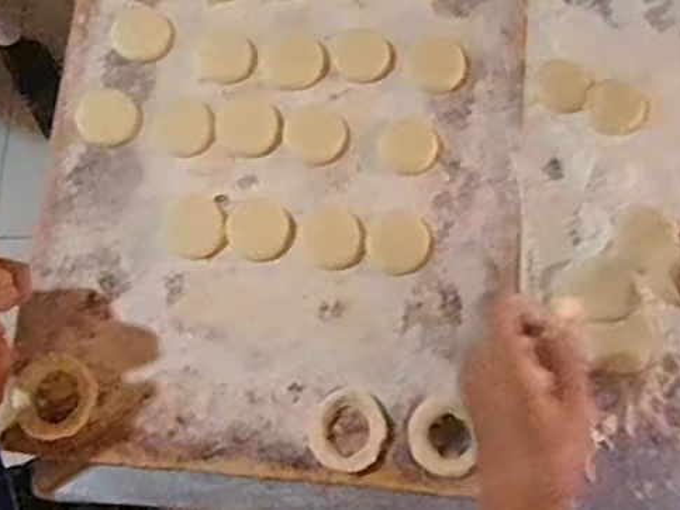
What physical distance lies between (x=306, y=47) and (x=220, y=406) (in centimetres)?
33.2

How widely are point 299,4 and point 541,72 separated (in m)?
0.231

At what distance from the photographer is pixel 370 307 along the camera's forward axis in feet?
2.185

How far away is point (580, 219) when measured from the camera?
0.685 m

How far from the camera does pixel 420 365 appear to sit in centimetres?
65.4

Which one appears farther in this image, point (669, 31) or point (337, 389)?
point (669, 31)

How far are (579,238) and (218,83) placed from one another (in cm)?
34.7

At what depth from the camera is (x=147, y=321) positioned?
0.666 meters

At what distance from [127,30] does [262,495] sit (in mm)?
440

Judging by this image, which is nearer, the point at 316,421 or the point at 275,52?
the point at 316,421

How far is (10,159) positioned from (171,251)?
4.114 ft

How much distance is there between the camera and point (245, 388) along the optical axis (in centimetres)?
65.1

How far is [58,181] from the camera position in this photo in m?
0.705

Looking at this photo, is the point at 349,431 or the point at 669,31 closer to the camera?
the point at 349,431

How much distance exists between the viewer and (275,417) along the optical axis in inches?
25.44

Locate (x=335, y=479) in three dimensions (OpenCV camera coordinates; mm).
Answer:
(-3, 181, 637)

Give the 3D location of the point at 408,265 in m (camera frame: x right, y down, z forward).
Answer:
(0.059, 0.009, 0.675)

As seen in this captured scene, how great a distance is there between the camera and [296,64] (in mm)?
720

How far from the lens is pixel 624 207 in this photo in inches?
26.73

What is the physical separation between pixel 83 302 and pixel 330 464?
0.816 ft

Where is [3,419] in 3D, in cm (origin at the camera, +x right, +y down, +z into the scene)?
(-27.5, 13.4, 64.1)
